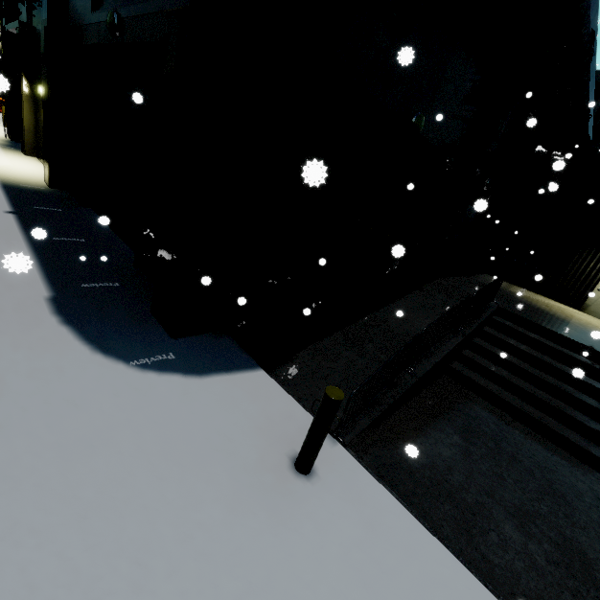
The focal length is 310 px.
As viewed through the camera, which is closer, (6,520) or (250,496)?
(6,520)

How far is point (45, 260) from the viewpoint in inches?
247

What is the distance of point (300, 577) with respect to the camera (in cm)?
267

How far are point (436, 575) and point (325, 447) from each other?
1.64 meters

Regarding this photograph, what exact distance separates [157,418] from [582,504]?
20.5ft

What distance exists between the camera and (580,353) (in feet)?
24.2

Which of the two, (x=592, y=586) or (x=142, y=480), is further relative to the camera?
(x=592, y=586)

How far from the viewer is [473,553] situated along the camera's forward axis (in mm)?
3411

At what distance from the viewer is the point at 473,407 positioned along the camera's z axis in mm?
6184

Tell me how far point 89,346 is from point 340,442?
3.84m

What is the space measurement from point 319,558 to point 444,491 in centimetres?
212

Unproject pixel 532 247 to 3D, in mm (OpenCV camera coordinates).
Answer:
(10001, -2240, 13177)

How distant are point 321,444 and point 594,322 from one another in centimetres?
1262

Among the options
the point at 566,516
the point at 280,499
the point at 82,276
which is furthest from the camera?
the point at 82,276

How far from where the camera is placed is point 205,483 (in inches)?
124

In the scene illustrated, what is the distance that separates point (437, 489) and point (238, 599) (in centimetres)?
284

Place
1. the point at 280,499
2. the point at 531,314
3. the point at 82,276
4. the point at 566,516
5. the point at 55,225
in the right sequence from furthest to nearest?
the point at 531,314
the point at 55,225
the point at 82,276
the point at 566,516
the point at 280,499

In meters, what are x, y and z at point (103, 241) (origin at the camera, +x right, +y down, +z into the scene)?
(-5.17, -1.54, 8.06)

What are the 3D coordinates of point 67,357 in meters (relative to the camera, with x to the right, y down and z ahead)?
(-3.13, 0.77, 4.13)

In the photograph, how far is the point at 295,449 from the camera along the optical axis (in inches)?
153

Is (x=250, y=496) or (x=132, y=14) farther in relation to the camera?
(x=132, y=14)

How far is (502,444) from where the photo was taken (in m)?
5.38

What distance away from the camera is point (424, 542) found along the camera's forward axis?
327 cm
